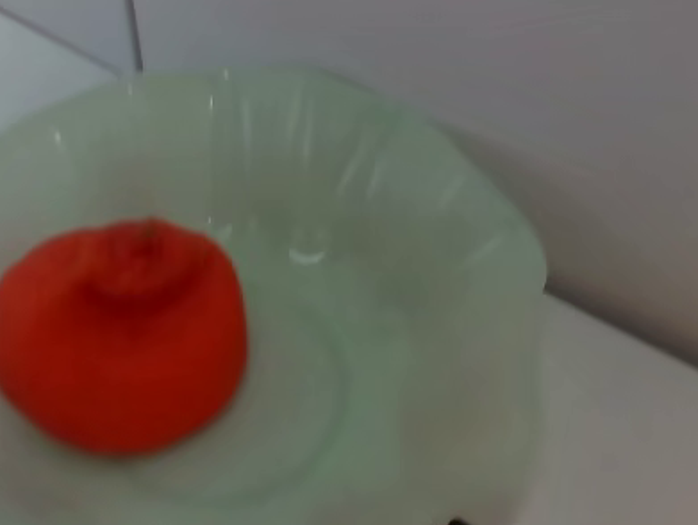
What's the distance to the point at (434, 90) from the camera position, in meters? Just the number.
0.380

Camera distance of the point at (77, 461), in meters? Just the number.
0.354

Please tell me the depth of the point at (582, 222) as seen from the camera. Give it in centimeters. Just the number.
38.2

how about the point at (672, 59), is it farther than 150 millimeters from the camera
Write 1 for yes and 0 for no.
1

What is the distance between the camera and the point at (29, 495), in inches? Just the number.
13.0

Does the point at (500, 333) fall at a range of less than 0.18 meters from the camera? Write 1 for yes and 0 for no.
0

